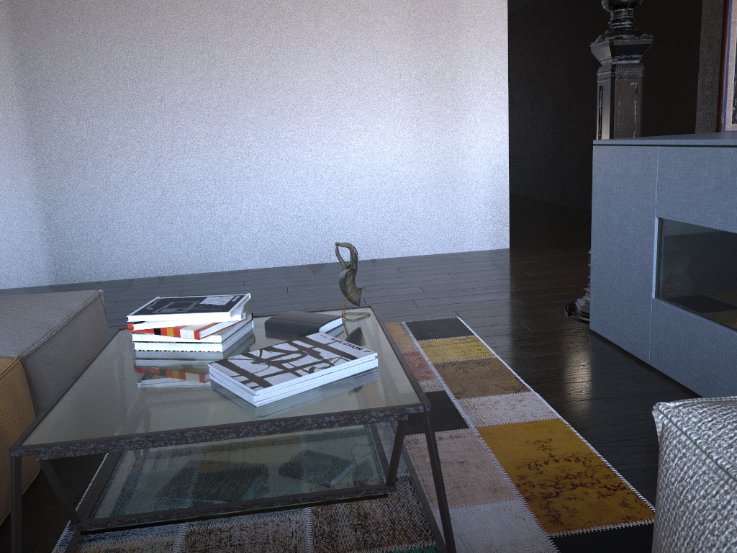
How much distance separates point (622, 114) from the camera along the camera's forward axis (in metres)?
2.87

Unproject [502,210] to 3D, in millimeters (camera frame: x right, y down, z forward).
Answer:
(1024, -537, 4896)

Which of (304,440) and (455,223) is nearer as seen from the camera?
(304,440)

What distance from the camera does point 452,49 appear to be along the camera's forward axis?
4597mm

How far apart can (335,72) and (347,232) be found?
3.77 feet

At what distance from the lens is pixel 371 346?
1.56m

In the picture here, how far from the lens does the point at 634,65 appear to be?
2.82 metres

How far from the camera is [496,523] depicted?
1496 millimetres

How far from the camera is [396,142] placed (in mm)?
4685

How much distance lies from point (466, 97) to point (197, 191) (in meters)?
2.07

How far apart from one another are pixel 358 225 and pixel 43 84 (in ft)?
7.69

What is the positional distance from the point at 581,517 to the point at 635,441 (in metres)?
0.46

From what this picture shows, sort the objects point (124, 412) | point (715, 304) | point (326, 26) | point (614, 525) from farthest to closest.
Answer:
point (326, 26)
point (715, 304)
point (614, 525)
point (124, 412)

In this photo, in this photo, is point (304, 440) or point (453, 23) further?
point (453, 23)

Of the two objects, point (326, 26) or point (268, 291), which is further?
point (326, 26)

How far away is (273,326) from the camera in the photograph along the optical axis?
173 centimetres

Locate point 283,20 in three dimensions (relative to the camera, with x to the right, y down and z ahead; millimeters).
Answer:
(-584, -1795, 4406)

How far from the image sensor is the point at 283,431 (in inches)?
47.3

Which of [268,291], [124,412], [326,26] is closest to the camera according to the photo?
[124,412]

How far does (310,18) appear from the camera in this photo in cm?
443

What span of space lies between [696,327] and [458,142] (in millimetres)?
2928

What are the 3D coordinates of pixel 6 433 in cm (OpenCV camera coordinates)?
(-92, 39, 161)

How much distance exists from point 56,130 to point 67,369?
9.25 ft
